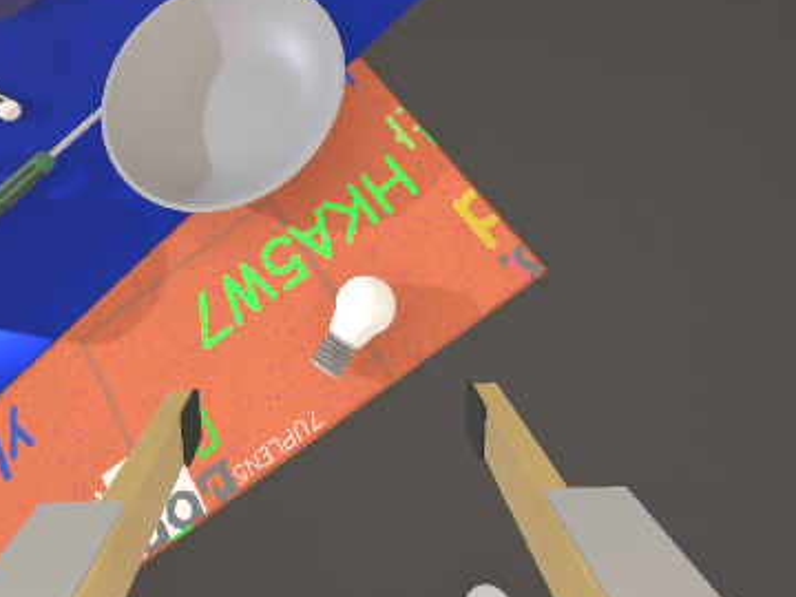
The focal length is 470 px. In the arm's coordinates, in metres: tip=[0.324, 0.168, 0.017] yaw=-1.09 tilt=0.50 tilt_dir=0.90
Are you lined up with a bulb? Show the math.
Bulb: at (354, 321)
Spot straight below the gripper: (373, 388)
Gap right in the picture ~ -0.003 m
Gap up in the picture ~ 0.031 m
Picture right, in the arm's axes = (cos(yaw), sin(yaw)) = (cos(-1.09), sin(-1.09)) = (0.462, -0.887)
Picture up, in the arm's axes = (-sin(yaw), cos(yaw)) = (0.887, 0.462)
Move = gap right * picture right + gap up * picture up = -0.003 * (0.462, -0.887) + 0.031 * (0.887, 0.462) = (0.026, 0.017) m
New position = tip + move = (0.324, 0.168) + (0.026, 0.017) = (0.350, 0.185) m
Distance to move = sqrt(0.026**2 + 0.017**2) = 0.031 m
Lined up (within 0.02 m)? 0.031 >= 0.02, so no
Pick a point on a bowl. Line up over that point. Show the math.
Bowl: at (222, 93)
Spot straight below the gripper: (373, 388)
Gap right in the picture ~ -0.082 m
Gap up in the picture ~ 0.169 m
Picture right, in the arm's axes = (cos(yaw), sin(yaw)) = (cos(-1.09), sin(-1.09)) = (0.462, -0.887)
Picture up, in the arm's axes = (-sin(yaw), cos(yaw)) = (0.887, 0.462)
Move = gap right * picture right + gap up * picture up = -0.082 * (0.462, -0.887) + 0.169 * (0.887, 0.462) = (0.112, 0.151) m
New position = tip + move = (0.324, 0.168) + (0.112, 0.151) = (0.436, 0.319) m
Distance to move = sqrt(0.112**2 + 0.151**2) = 0.188 m
Lined up before moving (within 0.02 m)? 0.188 >= 0.02, so no
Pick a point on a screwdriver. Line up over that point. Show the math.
Screwdriver: at (23, 180)
Spot straight below the gripper: (373, 388)
Gap right in the picture ~ -0.209 m
Gap up in the picture ~ 0.126 m
Picture right, in the arm's axes = (cos(yaw), sin(yaw)) = (cos(-1.09), sin(-1.09)) = (0.462, -0.887)
Picture up, in the arm's axes = (-sin(yaw), cos(yaw)) = (0.887, 0.462)
Move = gap right * picture right + gap up * picture up = -0.209 * (0.462, -0.887) + 0.126 * (0.887, 0.462) = (0.015, 0.244) m
New position = tip + move = (0.324, 0.168) + (0.015, 0.244) = (0.339, 0.412) m
Distance to move = sqrt(0.015**2 + 0.244**2) = 0.244 m
Lined up before moving (within 0.02 m)? 0.244 >= 0.02, so no
